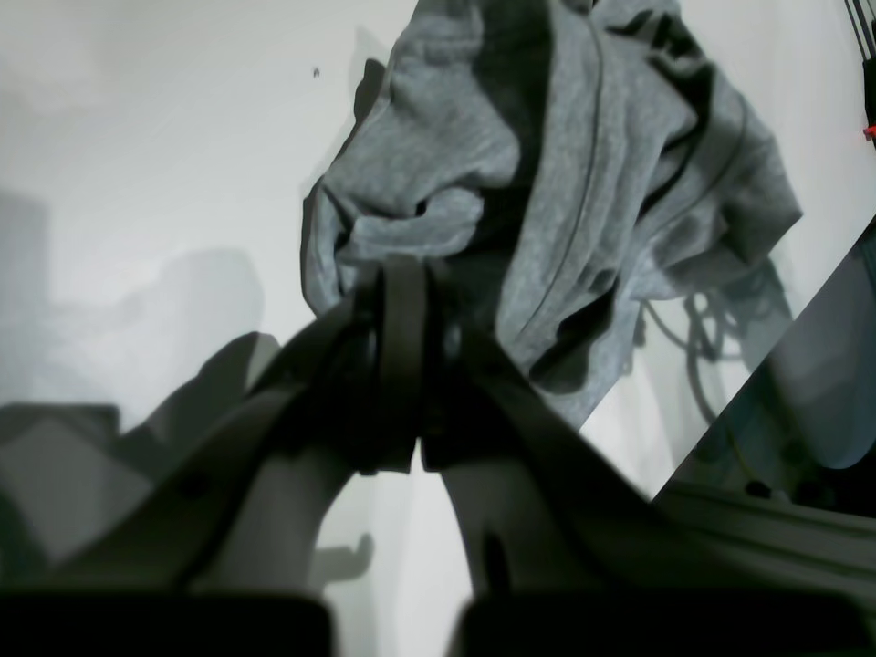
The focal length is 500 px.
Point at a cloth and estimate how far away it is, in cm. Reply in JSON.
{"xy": [559, 161], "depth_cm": 21.8}
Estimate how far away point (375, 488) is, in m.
0.226
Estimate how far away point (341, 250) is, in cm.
22.8
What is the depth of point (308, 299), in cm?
21.9
